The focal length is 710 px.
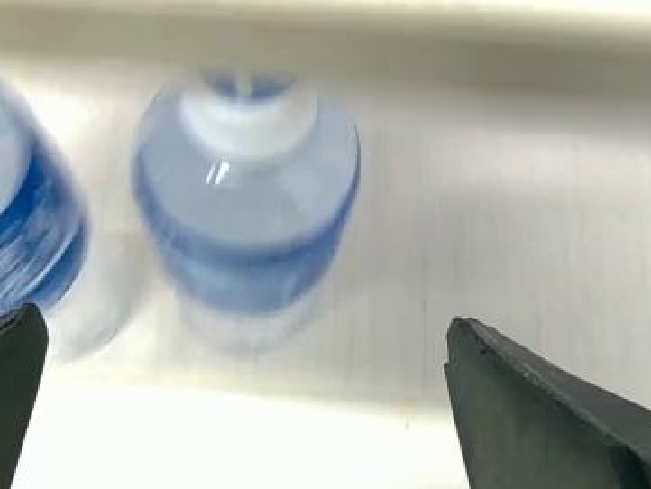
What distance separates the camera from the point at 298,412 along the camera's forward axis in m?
0.324

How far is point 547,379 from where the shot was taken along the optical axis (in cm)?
11.0

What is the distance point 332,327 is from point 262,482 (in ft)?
0.333

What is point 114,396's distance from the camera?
316 mm

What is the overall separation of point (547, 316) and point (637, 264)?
56 millimetres

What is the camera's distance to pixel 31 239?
19.4 centimetres

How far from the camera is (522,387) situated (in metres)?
0.108

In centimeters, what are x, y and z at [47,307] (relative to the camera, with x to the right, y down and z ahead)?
(-9.5, 2.2, 23.4)

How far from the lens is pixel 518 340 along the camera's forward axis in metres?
0.346

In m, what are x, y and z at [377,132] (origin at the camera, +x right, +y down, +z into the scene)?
(0.027, -0.058, 0.370)

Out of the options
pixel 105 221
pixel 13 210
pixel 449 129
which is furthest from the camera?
pixel 449 129

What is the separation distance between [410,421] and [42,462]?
196 millimetres

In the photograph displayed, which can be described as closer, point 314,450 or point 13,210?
point 13,210

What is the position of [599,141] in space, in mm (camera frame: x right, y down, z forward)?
(144, -54, 383)

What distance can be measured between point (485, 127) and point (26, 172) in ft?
0.850

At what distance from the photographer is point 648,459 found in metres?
0.078

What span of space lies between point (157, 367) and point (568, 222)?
216mm

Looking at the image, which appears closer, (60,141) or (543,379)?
(543,379)

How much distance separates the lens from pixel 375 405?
0.329 m

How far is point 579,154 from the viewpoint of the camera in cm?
37.9

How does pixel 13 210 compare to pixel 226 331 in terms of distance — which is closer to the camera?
pixel 13 210

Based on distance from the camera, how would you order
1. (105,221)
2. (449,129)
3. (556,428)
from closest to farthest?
(556,428) < (105,221) < (449,129)

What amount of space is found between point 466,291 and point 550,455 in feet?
0.839
